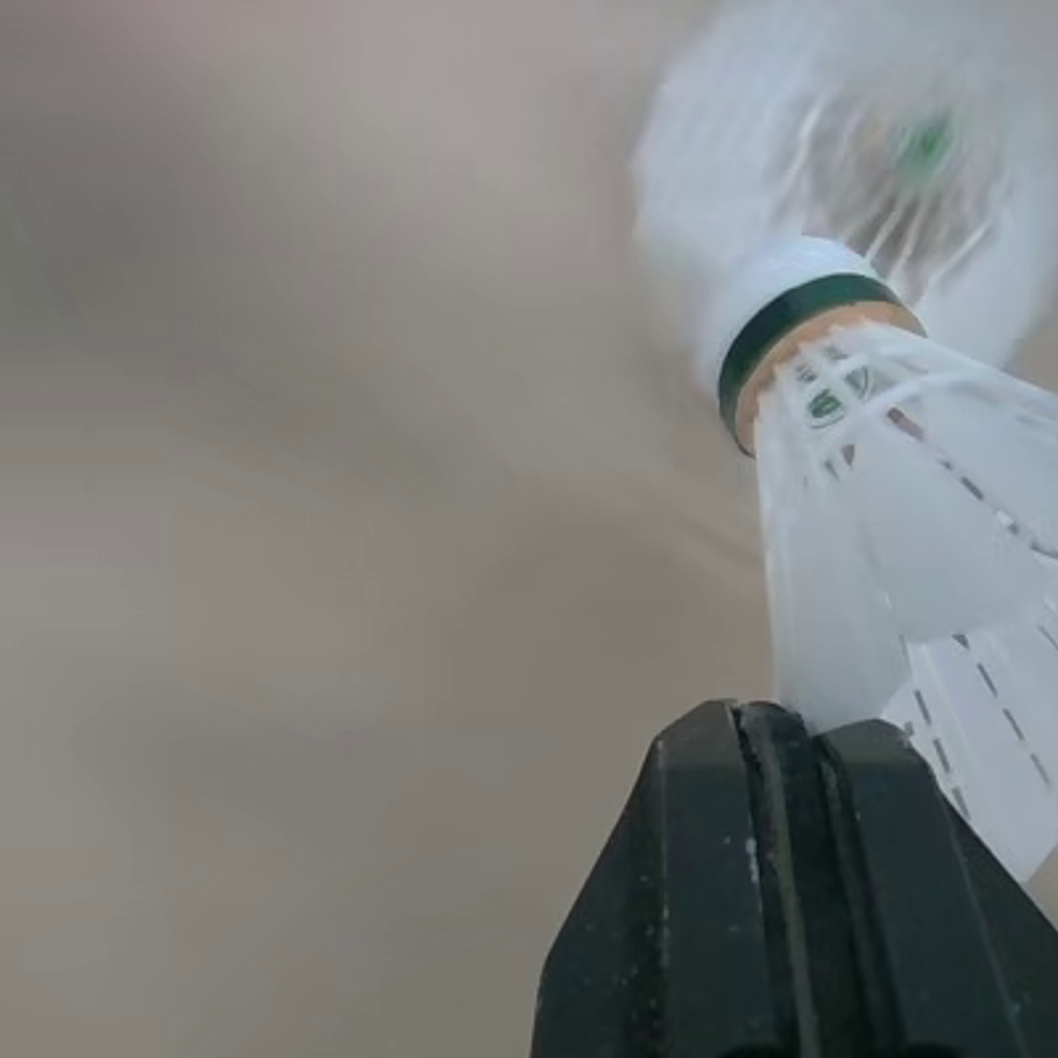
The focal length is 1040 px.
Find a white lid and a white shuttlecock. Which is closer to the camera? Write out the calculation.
White lid: at (794, 263), depth: about 12.6 cm
White shuttlecock: at (882, 130), depth: about 16.9 cm
Compare the depths: 12.6 < 16.9
Answer: white lid
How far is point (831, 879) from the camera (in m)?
0.067
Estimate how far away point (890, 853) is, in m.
0.067
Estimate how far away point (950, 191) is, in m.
0.170
